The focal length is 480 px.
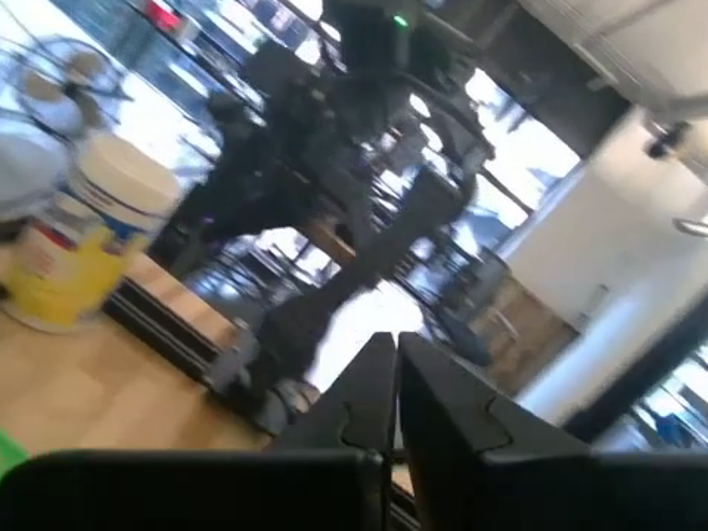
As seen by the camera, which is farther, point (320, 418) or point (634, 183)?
point (634, 183)

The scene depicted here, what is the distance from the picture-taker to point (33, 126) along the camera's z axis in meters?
2.819

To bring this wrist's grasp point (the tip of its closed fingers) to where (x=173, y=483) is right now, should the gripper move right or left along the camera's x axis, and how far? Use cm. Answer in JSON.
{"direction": "left", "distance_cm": 2.4}

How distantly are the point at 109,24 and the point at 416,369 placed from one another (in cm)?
506.6

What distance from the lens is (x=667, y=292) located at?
4366 mm

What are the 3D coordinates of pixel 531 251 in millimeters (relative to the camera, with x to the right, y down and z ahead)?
(1712, -134, 4576)

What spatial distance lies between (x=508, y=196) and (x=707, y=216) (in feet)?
5.768

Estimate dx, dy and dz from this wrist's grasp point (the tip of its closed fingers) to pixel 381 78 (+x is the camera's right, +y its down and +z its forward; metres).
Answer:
(0.009, -0.155, 0.238)

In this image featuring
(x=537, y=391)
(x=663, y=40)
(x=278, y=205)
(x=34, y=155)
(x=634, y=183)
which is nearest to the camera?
(x=278, y=205)

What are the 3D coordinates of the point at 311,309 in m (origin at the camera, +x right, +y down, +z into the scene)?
(-0.053, 0.055, 0.603)

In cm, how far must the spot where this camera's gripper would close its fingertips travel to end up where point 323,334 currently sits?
49.8

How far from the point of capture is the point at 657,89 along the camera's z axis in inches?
150.81

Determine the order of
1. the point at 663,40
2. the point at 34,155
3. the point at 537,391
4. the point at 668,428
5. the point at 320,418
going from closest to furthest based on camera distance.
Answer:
the point at 320,418 < the point at 34,155 < the point at 663,40 < the point at 668,428 < the point at 537,391

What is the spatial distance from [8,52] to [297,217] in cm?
410.6

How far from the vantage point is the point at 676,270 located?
170.65 inches

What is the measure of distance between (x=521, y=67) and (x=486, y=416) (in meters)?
4.866

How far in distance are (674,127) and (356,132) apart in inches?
182.40

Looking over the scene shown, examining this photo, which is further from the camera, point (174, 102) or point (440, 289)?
point (174, 102)

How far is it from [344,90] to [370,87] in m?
0.020

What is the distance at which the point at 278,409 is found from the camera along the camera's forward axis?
0.646 meters

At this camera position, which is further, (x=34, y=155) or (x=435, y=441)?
(x=34, y=155)

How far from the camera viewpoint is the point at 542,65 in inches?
169.05

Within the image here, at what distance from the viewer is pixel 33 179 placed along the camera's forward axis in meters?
2.390

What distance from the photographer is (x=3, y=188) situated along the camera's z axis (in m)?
2.165

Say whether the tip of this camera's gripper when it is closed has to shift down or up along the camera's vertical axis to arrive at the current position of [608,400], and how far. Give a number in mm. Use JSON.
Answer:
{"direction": "down", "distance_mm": 149}

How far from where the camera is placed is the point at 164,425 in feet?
1.748

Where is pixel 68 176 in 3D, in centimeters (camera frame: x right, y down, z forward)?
(-28.7, -9.0, 48.0)
